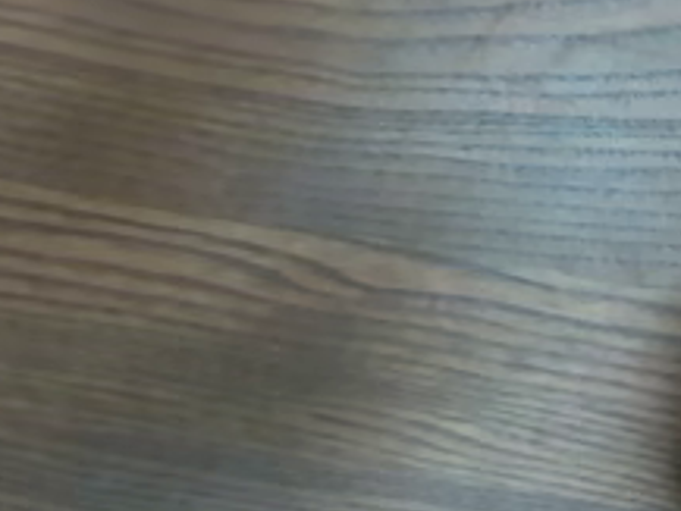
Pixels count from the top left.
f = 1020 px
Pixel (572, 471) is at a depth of 13 inches.
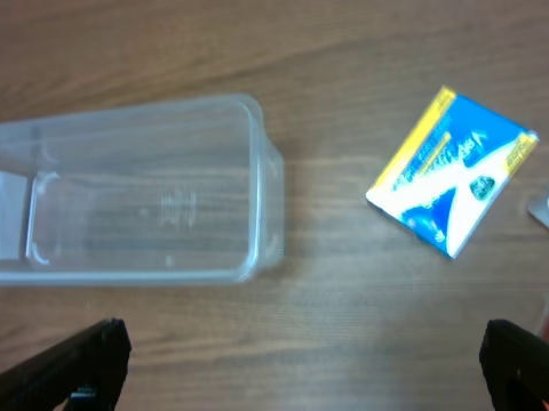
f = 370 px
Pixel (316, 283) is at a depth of 13 inches.
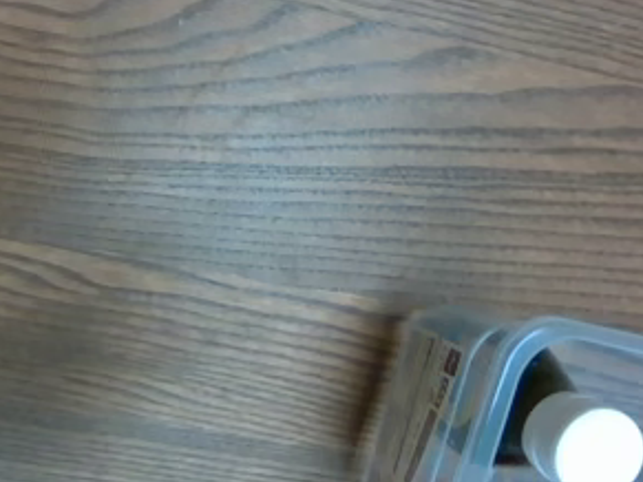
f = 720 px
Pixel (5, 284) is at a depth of 11 inches.
